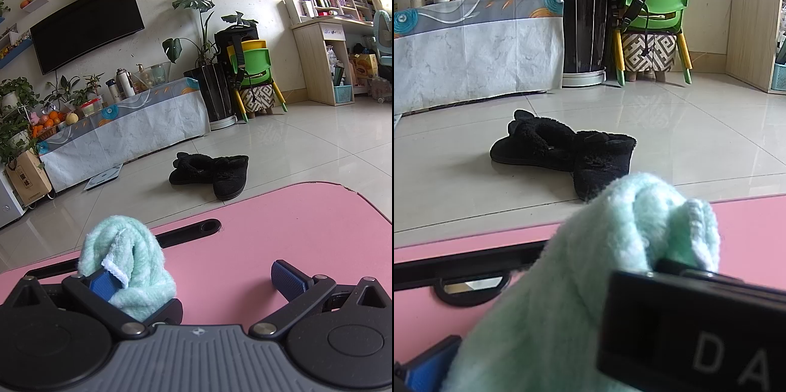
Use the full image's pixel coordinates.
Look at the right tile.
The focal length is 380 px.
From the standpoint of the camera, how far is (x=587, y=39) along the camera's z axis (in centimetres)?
145.5

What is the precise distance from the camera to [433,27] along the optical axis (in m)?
1.21

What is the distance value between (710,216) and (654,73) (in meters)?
1.74

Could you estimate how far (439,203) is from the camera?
76.0cm

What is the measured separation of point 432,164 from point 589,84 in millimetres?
839

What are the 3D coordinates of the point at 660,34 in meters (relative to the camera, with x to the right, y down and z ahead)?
(0.303, -0.721, 1.532)

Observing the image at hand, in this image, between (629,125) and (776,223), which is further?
(629,125)

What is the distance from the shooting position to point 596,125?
1.15 meters

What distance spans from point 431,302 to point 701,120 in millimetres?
1181

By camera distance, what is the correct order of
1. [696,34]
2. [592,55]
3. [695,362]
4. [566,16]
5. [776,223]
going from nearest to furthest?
1. [695,362]
2. [776,223]
3. [566,16]
4. [592,55]
5. [696,34]

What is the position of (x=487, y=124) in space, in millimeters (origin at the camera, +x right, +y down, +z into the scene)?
(-328, -238, 1171)

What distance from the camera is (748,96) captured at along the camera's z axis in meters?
1.58

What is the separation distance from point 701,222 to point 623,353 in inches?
1.97

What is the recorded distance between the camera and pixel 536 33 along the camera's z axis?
1.34 meters

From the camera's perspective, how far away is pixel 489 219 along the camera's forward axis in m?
0.71

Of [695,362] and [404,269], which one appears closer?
[695,362]

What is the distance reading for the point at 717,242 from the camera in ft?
0.36
